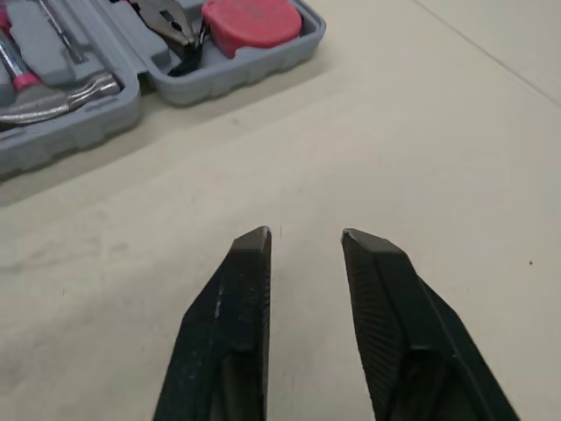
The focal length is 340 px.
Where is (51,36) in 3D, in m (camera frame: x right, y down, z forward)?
(-0.125, -0.096, 0.185)

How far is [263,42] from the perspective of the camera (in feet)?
0.66

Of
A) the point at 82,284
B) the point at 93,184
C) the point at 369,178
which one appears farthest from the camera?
the point at 369,178

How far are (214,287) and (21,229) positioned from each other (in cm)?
12.6

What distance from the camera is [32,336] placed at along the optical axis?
0.13m

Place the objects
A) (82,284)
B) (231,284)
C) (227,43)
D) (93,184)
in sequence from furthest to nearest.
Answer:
(227,43) > (93,184) > (82,284) > (231,284)

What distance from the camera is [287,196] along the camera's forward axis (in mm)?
171

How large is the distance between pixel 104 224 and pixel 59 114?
5.9 cm

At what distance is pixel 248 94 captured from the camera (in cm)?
20.1

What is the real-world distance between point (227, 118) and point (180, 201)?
57 mm

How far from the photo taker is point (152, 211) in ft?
0.52

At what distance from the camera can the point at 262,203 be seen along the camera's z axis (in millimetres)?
168

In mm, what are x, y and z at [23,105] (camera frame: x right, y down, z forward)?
(-124, -52, 164)

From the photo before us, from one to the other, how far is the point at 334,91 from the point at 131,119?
11.9 cm

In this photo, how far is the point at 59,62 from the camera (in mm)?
177

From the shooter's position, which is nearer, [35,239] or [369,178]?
[35,239]

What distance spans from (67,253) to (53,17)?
14.3cm

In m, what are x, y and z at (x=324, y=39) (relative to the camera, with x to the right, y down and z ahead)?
(0.031, -0.121, 0.236)

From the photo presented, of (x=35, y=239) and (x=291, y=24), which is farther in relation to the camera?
(x=291, y=24)

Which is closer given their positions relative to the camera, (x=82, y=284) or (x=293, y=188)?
(x=82, y=284)

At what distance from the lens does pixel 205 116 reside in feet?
0.62

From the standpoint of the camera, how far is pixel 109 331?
0.435ft

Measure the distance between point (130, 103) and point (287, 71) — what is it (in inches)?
3.87
